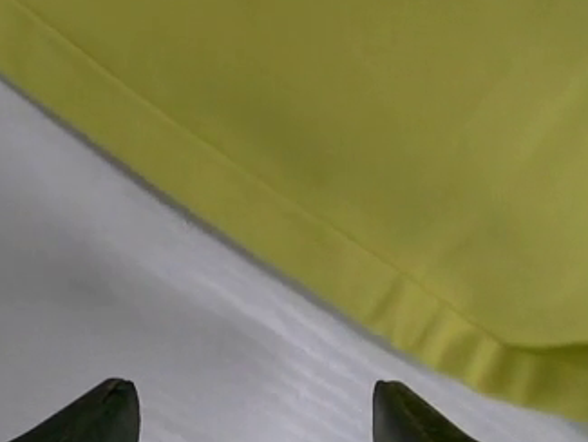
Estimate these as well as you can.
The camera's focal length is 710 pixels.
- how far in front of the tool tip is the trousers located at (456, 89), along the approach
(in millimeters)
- 53 millimeters
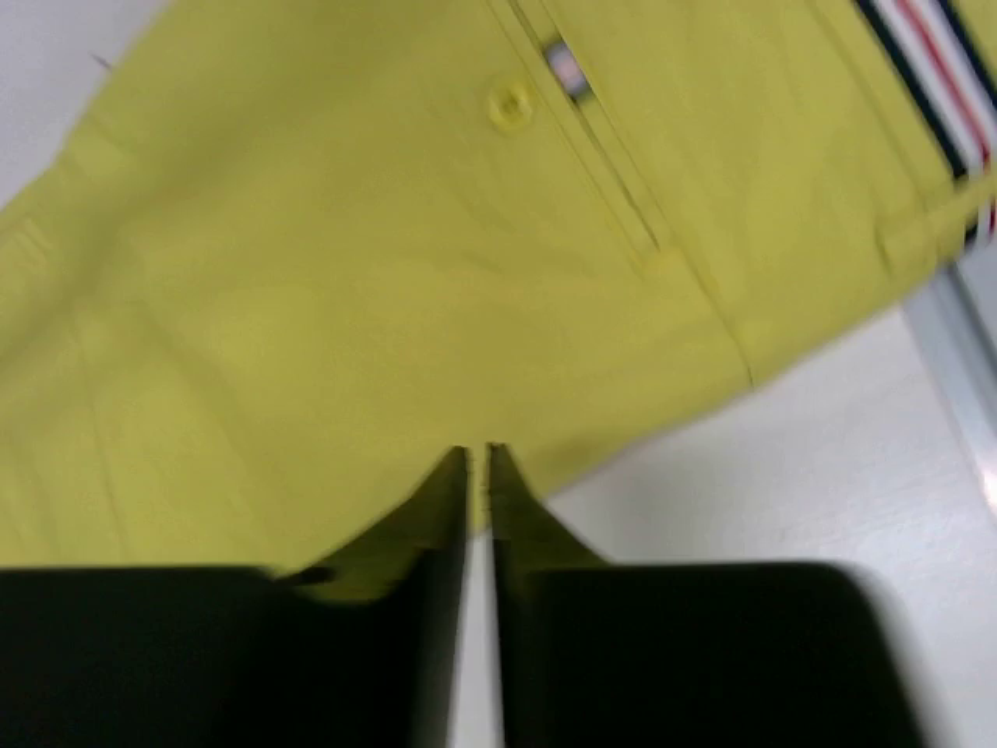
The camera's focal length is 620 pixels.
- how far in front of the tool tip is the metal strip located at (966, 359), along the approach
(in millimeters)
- 54 millimeters
